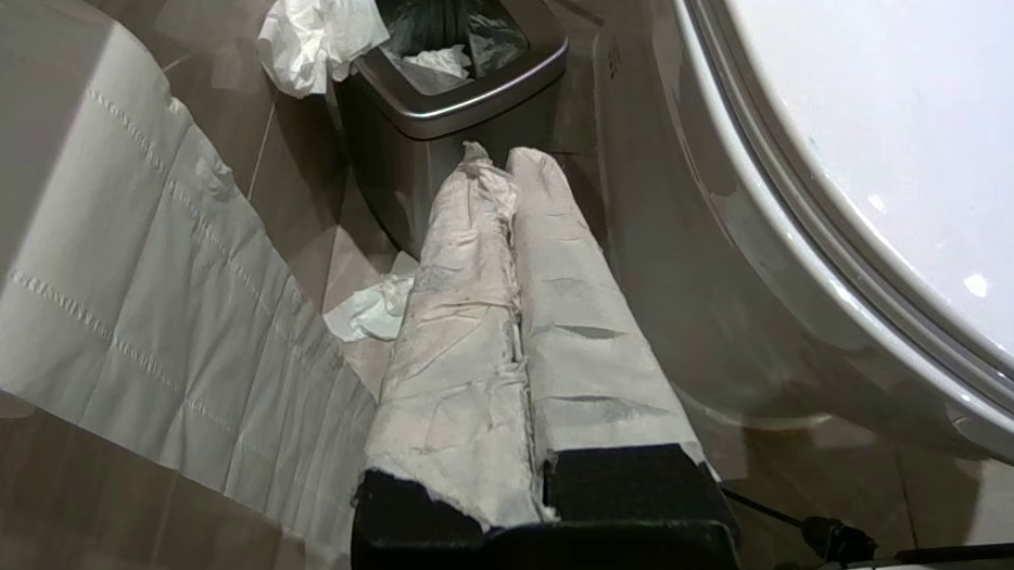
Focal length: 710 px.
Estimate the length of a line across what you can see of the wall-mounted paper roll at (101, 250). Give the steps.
Real size ≈ 9.8 cm
Edge pixels: (50, 411), (160, 70)
Size in pixels = √((160 - 50)² + (411 - 70)²) = 358 px
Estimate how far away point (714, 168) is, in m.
0.417
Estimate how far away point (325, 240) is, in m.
0.819
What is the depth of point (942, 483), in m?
0.722
